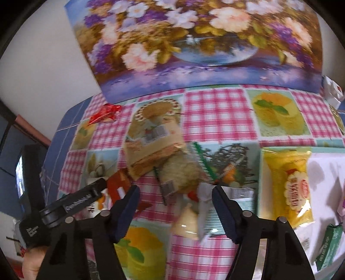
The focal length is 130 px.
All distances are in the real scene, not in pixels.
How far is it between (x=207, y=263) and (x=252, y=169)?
0.466 feet

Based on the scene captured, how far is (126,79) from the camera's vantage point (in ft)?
0.89

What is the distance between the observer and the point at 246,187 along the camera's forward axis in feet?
0.50

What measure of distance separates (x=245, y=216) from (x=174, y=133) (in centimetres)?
13.8

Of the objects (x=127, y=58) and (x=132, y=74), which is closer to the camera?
(x=127, y=58)

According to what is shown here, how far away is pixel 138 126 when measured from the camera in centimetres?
25.8

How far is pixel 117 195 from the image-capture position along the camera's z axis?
0.18m

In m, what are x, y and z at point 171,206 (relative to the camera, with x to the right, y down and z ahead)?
(-0.004, 0.076, 0.174)

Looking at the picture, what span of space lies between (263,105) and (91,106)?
51.5cm

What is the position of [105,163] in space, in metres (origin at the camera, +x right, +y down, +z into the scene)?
(-0.143, 0.024, 0.247)

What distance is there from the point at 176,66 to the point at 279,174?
258 millimetres

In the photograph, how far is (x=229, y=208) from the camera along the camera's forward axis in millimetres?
77

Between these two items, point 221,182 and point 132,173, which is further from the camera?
point 132,173

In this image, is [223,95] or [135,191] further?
[223,95]

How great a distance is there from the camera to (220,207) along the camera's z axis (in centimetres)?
9.1

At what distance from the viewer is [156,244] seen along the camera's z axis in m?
0.15

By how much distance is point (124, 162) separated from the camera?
0.23 metres
